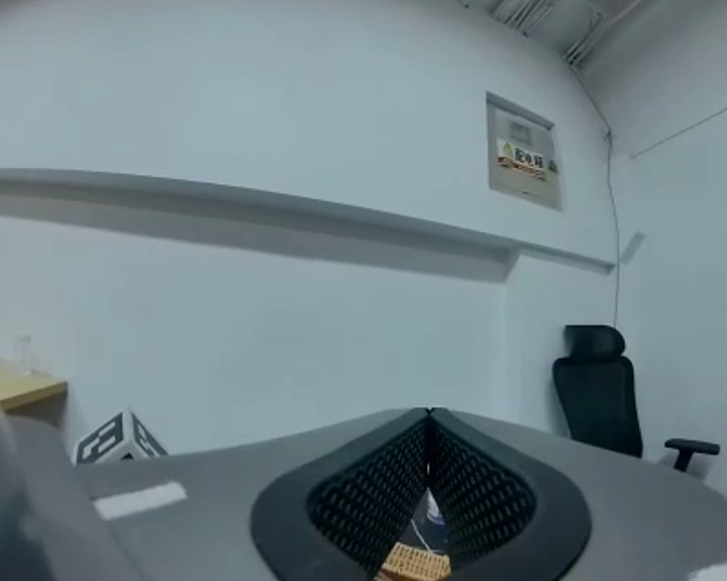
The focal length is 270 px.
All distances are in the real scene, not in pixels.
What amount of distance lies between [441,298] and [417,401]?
40.0 centimetres

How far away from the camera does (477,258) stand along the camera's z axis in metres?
1.07

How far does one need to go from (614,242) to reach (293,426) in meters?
1.70

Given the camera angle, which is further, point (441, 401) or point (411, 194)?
point (441, 401)

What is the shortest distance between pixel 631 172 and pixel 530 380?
1284 mm

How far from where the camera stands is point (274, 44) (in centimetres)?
86.2

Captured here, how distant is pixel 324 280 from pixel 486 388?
2.533 ft

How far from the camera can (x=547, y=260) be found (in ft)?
3.31

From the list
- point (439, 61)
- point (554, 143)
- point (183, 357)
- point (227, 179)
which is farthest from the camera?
point (554, 143)

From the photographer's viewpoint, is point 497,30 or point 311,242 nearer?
point 311,242

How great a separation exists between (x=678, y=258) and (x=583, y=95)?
1.24 metres

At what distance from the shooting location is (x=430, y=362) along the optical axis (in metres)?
0.99

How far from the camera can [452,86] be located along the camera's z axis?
38.36 inches

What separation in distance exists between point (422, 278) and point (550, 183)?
2.634 feet

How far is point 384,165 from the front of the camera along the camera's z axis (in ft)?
2.89

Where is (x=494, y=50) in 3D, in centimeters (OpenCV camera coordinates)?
(63.0, -131.5, 106.5)

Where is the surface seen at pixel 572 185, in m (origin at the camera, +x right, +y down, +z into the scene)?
(0.999, -0.523, 1.031)

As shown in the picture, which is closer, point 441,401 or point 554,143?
point 441,401

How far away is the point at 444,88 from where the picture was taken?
967 millimetres

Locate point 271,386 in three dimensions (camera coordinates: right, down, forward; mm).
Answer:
(-310, 312, 900)

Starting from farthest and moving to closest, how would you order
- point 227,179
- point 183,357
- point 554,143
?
point 554,143
point 183,357
point 227,179

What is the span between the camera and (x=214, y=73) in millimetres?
814

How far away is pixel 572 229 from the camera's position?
0.99m
